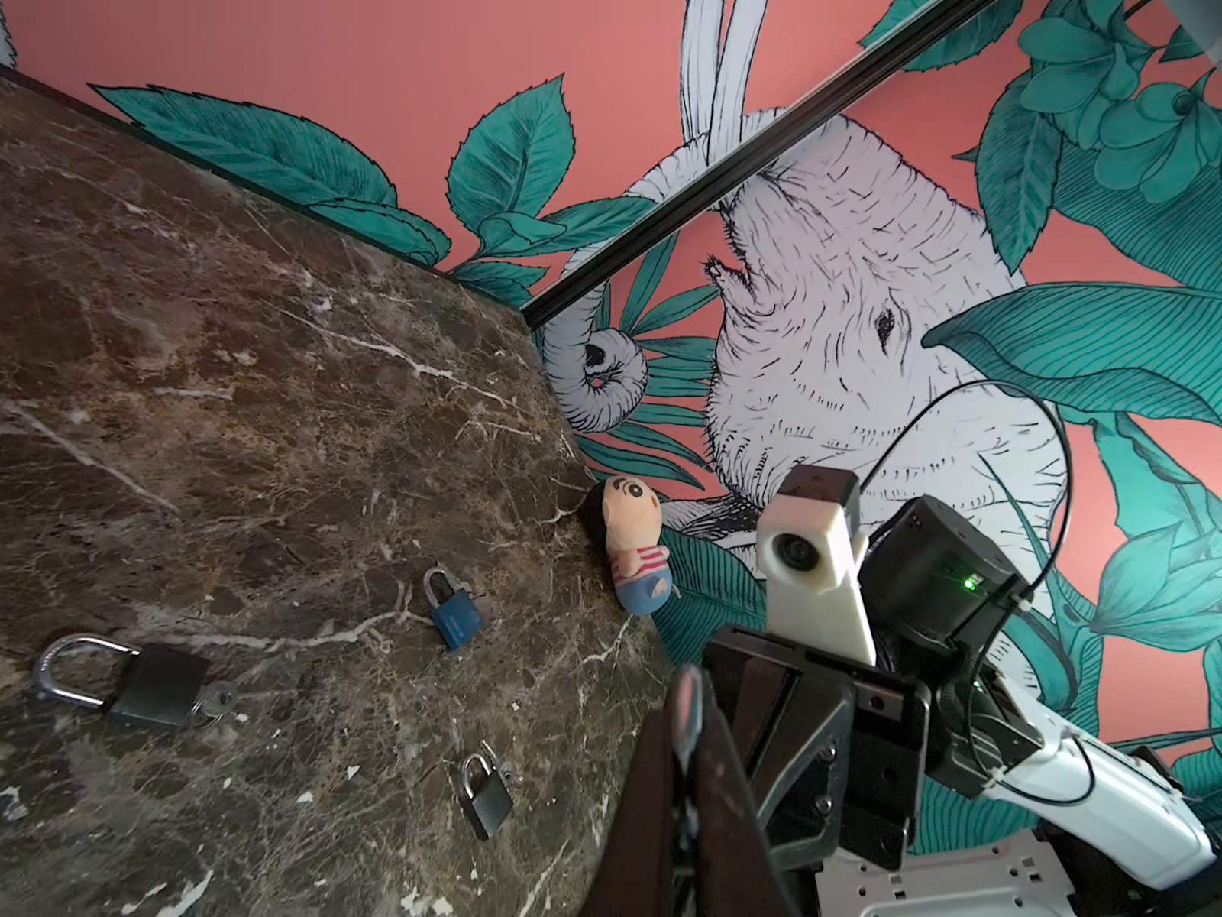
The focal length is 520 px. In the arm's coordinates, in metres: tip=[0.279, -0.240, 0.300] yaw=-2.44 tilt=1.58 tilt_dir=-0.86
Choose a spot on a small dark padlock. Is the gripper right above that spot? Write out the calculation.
Small dark padlock: pixel (163, 695)
Going straight down, the gripper lands: below the picture
Gap right in the picture ≈ -0.031 m
Gap up in the picture ≈ 0.114 m
Picture right, in the arm's axes = (cos(yaw), sin(yaw)) = (cos(-2.44), sin(-2.44)) = (-0.764, -0.645)
Picture up, in the arm's axes = (-sin(yaw), cos(yaw)) = (0.645, -0.764)
Move = gap right * picture right + gap up * picture up = -0.031 * (-0.764, -0.645) + 0.114 * (0.645, -0.764) = (0.097, -0.067) m
New position = tip + move = (0.279, -0.240) + (0.097, -0.067) = (0.376, -0.307) m
Distance to move = sqrt(0.097^2 + (-0.067)^2) = 0.118 m
Lined up (within 0.02 m)? 0.118 >= 0.02, so no
